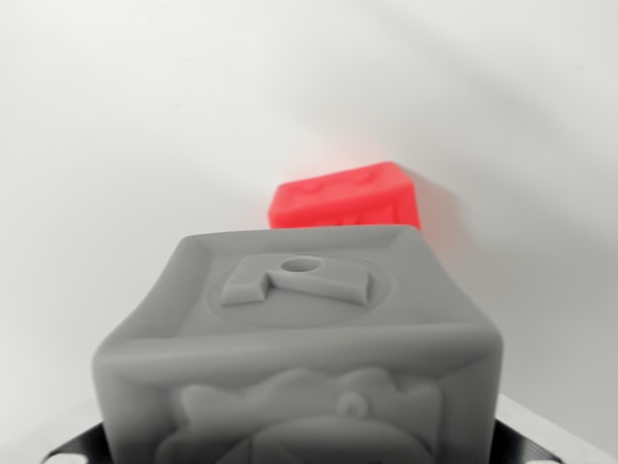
**Question:** The spot at [70, 395] — depth, in cm? Just the number.
**Answer:** 26.2

**Question:** Is the spot at [159, 233] out past 40 cm from the camera?
**Answer:** No.

**Question:** Say how far the spot at [70, 395] is from the spot at [159, 233]. [cm] Just the number.
**Answer:** 10.5

